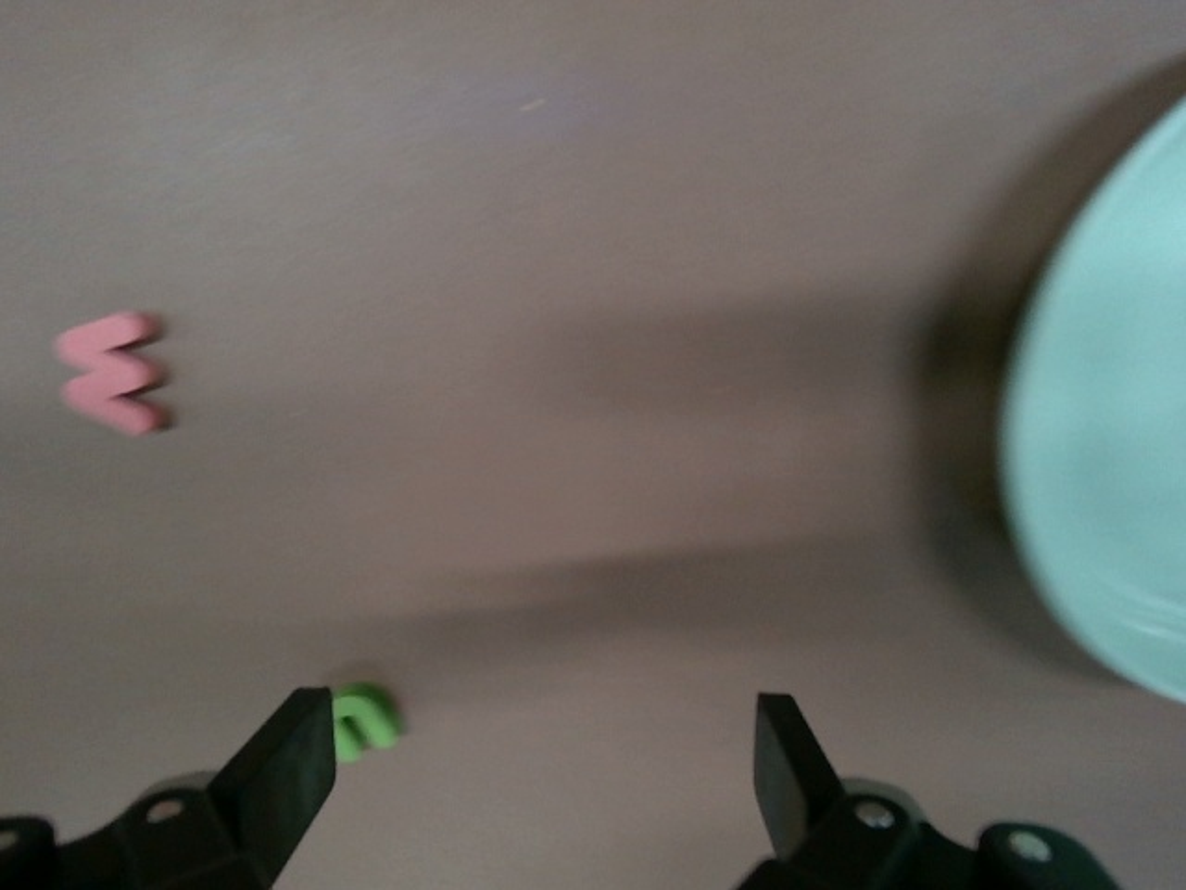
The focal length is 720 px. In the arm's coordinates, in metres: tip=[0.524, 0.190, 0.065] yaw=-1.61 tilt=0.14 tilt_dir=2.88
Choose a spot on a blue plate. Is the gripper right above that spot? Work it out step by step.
Blue plate: pixel (1094, 449)
Going straight down, the gripper lands at: (569, 576)
Gap right in the image ≈ 0.156 m
Gap up in the image ≈ 0.044 m
Image right, in the arm's axes = (cos(yaw), sin(yaw)) = (cos(-1.61), sin(-1.61)) = (-0.039, -0.999)
Image up, in the arm's axes = (-sin(yaw), cos(yaw)) = (0.999, -0.039)
Move = gap right × image right + gap up × image up = 0.156 × (-0.039, -0.999) + 0.044 × (0.999, -0.039) = (0.038, -0.158) m
Target = tip + move = (0.524, 0.190) + (0.038, -0.158) = (0.562, 0.032) m
Length of the move = √(0.038² + (-0.158)²) = 0.163 m
Lined up (within 0.02 m)? 0.163 ≥ 0.02, so no
